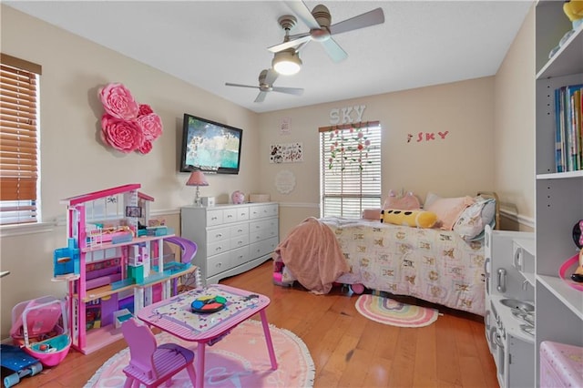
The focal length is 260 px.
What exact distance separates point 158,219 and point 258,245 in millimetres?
1766

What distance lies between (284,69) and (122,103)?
1.58 meters

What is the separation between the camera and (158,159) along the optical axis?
3068 mm

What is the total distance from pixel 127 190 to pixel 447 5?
9.35 feet

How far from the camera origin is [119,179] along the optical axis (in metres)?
2.68

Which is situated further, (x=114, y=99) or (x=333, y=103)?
(x=333, y=103)

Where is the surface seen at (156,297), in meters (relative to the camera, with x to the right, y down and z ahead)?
(-1.27, 0.97, 2.49)

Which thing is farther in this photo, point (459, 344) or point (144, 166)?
point (144, 166)

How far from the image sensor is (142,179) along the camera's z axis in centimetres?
289

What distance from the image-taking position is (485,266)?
6.58ft

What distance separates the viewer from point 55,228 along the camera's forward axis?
2195mm

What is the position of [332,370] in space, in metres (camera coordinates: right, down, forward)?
(0.27, 1.14, 1.72)

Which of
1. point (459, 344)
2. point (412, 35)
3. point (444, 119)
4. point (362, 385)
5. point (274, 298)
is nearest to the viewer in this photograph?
point (362, 385)

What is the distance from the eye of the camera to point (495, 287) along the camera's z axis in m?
1.76

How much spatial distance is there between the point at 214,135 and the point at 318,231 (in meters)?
1.97

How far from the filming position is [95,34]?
232 cm

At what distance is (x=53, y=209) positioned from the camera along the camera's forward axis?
7.18ft

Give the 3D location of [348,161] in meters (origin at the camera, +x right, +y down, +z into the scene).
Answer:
(0.89, -0.50, 4.13)

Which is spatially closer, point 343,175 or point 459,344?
point 459,344

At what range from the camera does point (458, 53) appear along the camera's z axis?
2.69 meters

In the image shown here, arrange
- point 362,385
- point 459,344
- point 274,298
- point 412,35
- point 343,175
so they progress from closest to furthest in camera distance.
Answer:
point 362,385
point 459,344
point 412,35
point 274,298
point 343,175

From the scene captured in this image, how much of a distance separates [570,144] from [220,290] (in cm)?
191

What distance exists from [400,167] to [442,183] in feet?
1.89
